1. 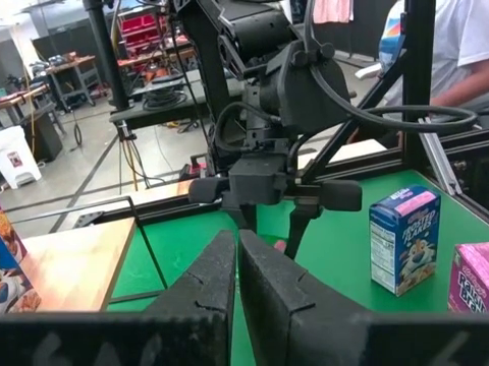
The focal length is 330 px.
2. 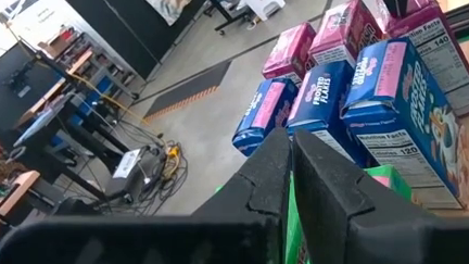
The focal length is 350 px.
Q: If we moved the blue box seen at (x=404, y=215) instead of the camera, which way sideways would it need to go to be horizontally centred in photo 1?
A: Left
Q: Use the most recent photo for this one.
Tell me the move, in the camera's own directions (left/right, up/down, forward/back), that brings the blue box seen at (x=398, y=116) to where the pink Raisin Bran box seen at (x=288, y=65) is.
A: Left by 0.058 m; up by 0.038 m; forward by 0.137 m
